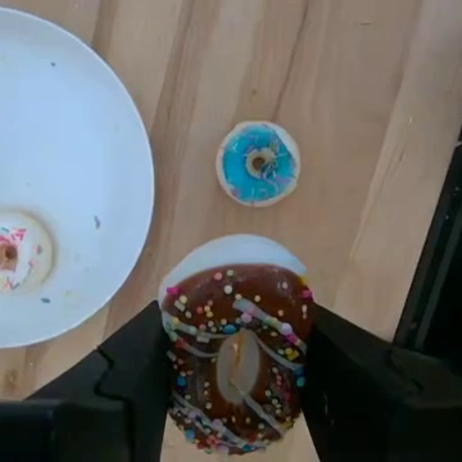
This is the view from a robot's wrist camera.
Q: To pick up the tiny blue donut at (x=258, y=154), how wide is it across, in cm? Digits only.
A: 4.8
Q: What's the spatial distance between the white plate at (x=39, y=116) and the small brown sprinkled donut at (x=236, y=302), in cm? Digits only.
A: 20.8
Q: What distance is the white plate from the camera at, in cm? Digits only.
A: 24.7
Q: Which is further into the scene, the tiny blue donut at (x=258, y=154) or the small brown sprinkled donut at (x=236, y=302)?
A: tiny blue donut
